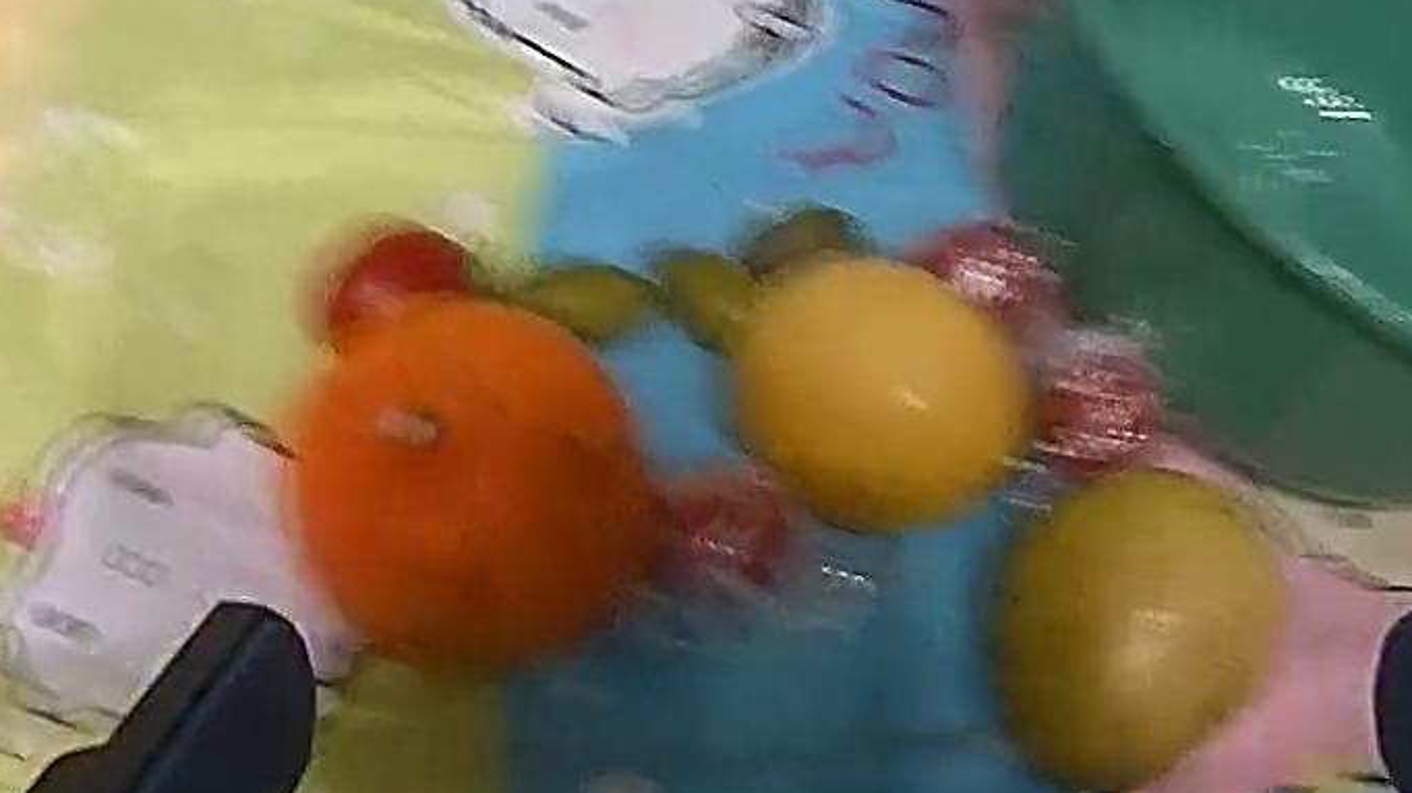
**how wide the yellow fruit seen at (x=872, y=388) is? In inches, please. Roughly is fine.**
Looks like 2in.

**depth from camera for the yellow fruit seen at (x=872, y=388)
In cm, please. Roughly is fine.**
Looks like 24cm.

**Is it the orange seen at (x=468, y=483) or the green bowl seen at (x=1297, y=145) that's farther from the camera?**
The green bowl is further.

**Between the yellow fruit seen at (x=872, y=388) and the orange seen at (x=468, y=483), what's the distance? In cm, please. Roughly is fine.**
I'd say 8cm.

